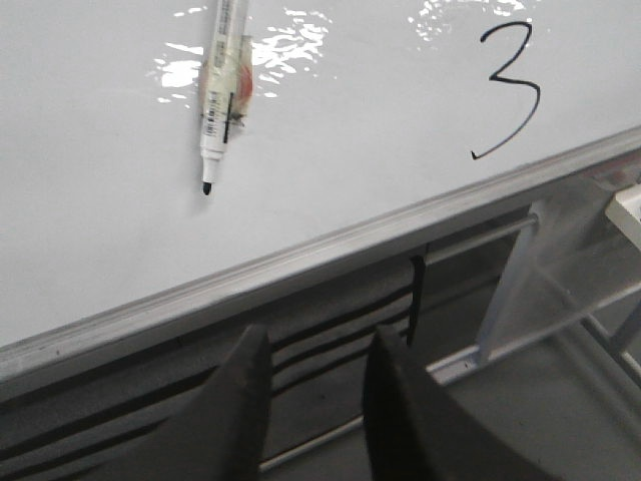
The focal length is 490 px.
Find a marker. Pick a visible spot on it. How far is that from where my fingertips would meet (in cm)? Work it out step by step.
Where the fingertips would meet: at (319, 361), depth ≈ 11.6 cm
Marker: at (223, 60), depth ≈ 27.3 cm
Forward = object depth - fingertip depth = 27.3 - 11.6 = 15.7 cm
Right of the fingertips ≈ -5.3 cm
Down from the fingertips ≈ -12.1 cm
Total distance = √(forward² + right² + down²) = √(15.7² + (-5.3)² + (-12.1)²) = 20.5 cm
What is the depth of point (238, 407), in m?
0.078
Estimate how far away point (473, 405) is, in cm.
111.9
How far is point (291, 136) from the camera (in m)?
0.308
